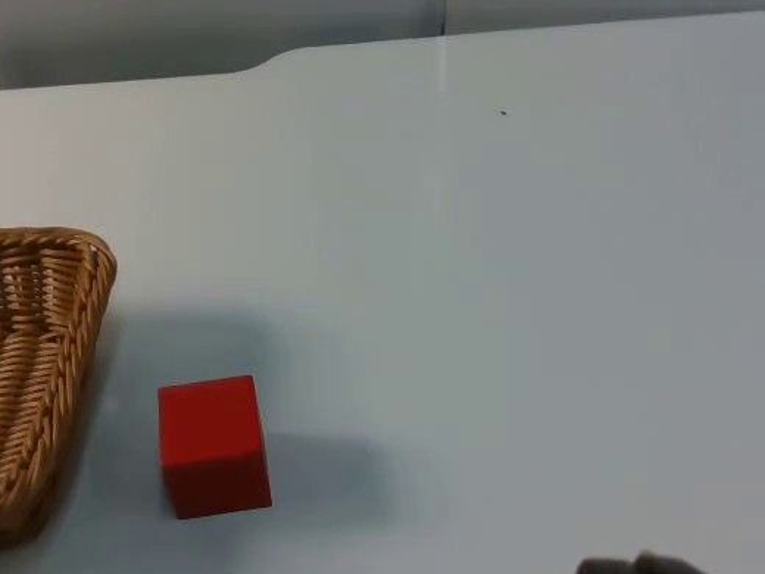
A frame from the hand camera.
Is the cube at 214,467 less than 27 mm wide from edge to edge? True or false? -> false
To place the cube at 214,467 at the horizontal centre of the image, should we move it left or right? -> right
